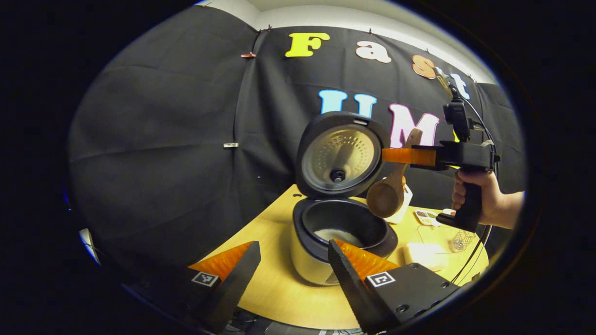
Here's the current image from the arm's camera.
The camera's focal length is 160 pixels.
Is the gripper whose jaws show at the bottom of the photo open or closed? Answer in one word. Open
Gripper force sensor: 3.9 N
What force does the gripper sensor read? 3.9 N
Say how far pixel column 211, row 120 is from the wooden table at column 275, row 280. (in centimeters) 85.1 cm
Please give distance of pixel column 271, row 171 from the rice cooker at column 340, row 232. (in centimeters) 65.7 cm
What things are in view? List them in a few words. Rice cooker, wooden scoop, table, two grippers, a hand, black curtain, colourful letters
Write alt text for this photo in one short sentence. A fisheye view of an open rice cooker on a pale wooden table, with a second hand-held gripper holding a wooden scoop beside it.
